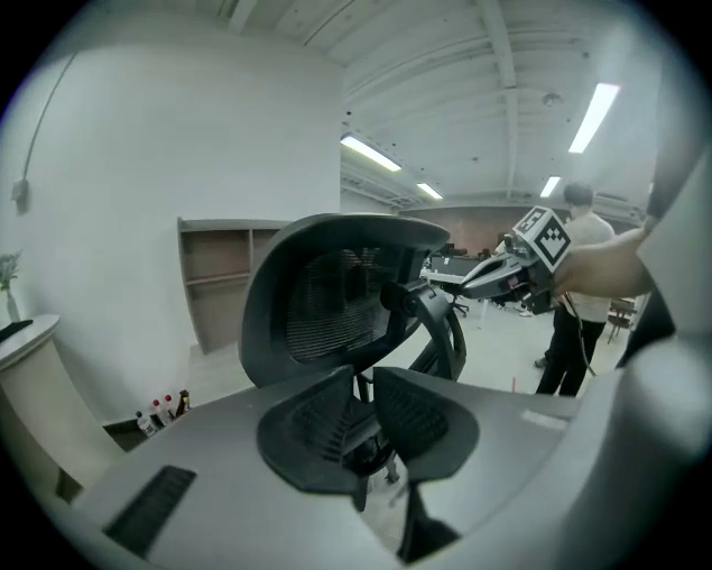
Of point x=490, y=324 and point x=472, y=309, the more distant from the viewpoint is point x=472, y=309.
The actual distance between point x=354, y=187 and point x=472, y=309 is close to 4.18 m.
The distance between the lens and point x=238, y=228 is 0.71 m.
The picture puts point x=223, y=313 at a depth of 0.74 m.
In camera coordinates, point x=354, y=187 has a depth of 4.29 m.
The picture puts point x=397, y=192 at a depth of 4.49 m.
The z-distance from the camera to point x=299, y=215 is 1.01 m.
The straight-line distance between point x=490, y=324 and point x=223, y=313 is 3.39 m.
